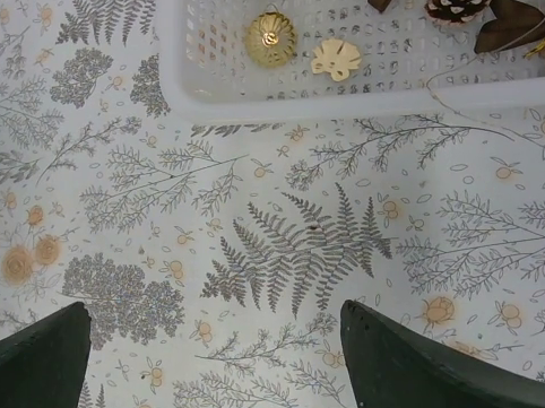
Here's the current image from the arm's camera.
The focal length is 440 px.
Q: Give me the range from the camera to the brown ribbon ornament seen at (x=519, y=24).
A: 28.9 cm.
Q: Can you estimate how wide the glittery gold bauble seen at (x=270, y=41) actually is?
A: 3.9 cm.
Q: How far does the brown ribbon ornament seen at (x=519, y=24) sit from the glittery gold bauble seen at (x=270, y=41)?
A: 16.6 cm.
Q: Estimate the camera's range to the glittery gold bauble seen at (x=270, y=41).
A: 33.7 cm.
